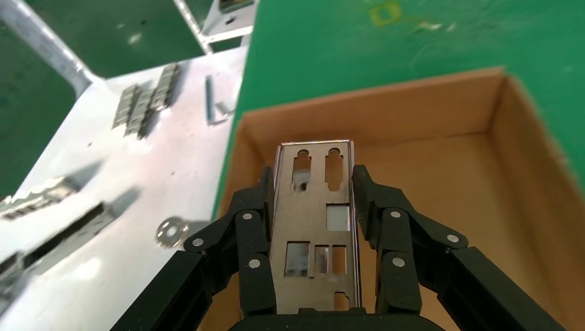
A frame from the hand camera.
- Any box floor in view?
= yes
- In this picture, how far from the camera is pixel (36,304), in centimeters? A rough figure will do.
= 39
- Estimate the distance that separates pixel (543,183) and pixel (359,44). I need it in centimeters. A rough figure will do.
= 22
